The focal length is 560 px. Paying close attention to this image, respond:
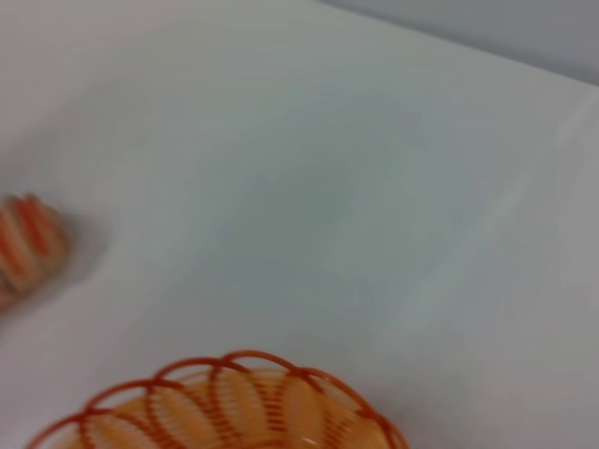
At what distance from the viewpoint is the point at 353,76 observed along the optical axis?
1.378ft

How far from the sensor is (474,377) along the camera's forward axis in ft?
0.895

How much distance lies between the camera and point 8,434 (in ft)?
1.009

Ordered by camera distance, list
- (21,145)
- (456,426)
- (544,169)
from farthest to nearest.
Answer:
(21,145) → (544,169) → (456,426)

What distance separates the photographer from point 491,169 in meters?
0.342

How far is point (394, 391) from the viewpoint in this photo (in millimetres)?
276

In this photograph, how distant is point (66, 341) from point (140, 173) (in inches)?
5.14

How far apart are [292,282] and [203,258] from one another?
0.062 meters

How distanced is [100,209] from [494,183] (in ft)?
0.855

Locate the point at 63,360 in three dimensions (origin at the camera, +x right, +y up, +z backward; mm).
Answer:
(-139, -77, -328)

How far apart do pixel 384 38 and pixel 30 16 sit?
0.383 m

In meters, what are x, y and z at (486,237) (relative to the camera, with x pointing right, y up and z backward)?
(0.100, -0.006, -0.316)

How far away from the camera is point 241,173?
386 millimetres

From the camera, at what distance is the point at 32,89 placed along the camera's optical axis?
50.6 centimetres

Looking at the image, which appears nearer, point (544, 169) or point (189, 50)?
point (544, 169)

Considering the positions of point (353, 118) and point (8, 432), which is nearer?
point (8, 432)

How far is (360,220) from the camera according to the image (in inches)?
13.42
